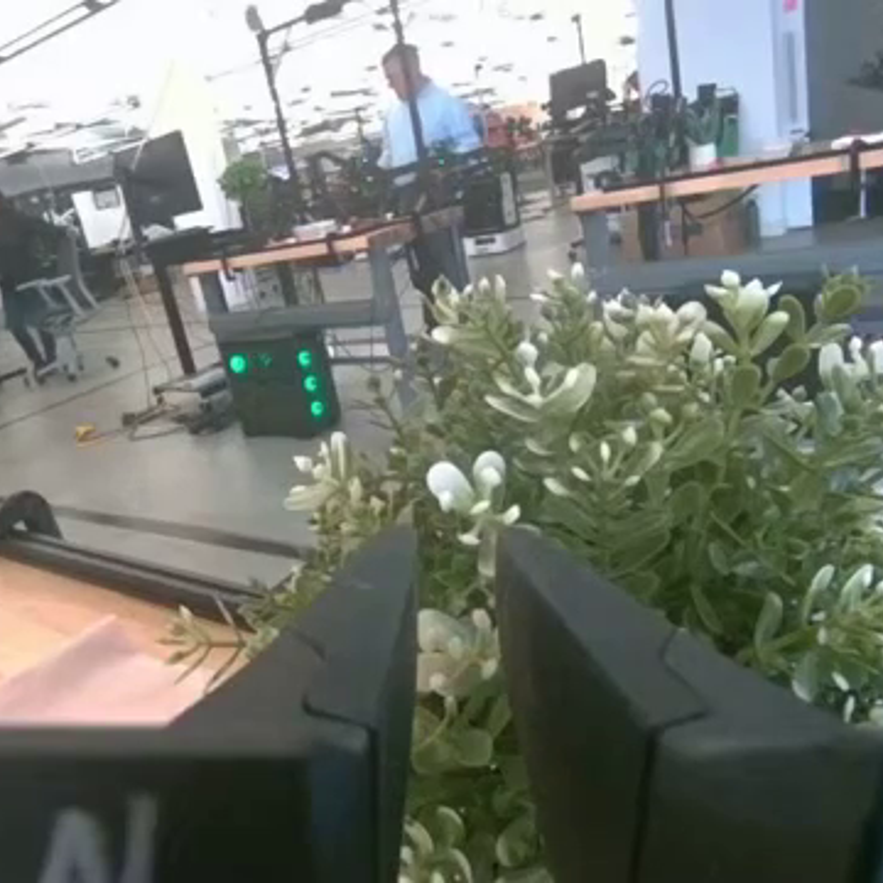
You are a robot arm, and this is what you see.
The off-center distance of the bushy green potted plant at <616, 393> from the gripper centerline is 0.027 metres right.
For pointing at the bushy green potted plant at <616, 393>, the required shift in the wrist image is up.
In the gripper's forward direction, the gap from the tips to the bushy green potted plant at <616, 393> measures 0.028 metres.
